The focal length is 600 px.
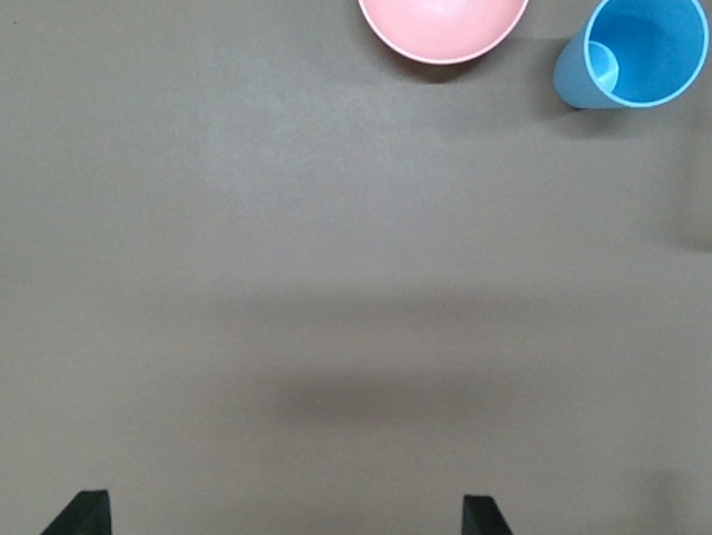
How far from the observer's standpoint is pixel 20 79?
516 mm

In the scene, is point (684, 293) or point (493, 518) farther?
point (684, 293)

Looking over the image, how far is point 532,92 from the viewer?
523mm

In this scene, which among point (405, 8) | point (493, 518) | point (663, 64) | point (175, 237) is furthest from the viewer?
point (175, 237)

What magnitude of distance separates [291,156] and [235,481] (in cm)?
31.1

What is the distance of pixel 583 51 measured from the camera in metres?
0.424

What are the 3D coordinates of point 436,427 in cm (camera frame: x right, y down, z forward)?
(7.5, 15.0, 55.9)

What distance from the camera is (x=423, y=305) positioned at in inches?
21.44

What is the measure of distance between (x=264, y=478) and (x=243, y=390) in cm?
9.0

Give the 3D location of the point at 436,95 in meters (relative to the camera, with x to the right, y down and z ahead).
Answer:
(0.068, -0.148, 0.522)

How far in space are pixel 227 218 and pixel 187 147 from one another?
7.1cm

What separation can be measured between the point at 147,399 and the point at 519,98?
433 millimetres

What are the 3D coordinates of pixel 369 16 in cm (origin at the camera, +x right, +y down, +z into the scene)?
(1.0, -19.4, 46.9)

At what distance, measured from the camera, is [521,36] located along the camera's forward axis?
0.517m

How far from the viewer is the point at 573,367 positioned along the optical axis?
1.815ft

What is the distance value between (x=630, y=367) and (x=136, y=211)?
0.472 m

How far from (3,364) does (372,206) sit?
0.378 m

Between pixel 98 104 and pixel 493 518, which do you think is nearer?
pixel 493 518

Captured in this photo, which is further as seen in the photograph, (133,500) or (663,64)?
(133,500)

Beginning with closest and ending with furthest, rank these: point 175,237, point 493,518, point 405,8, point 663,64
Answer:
1. point 493,518
2. point 663,64
3. point 405,8
4. point 175,237

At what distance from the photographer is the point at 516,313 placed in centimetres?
54.6

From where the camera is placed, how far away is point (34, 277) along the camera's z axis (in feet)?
1.764

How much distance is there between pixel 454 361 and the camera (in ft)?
1.809
